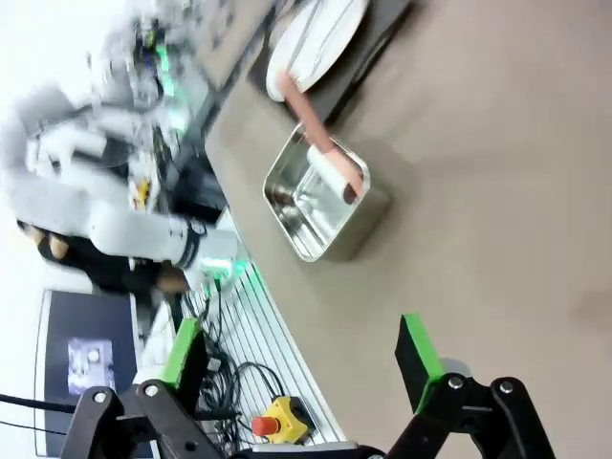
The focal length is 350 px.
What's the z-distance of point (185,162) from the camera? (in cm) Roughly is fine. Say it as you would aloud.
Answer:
one hundred eighty-three centimetres
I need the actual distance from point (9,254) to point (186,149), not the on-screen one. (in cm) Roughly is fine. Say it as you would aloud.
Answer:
one hundred eighty-six centimetres
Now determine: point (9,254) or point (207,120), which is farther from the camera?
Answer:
point (9,254)
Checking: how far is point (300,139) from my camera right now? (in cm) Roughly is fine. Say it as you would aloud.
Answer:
forty-seven centimetres
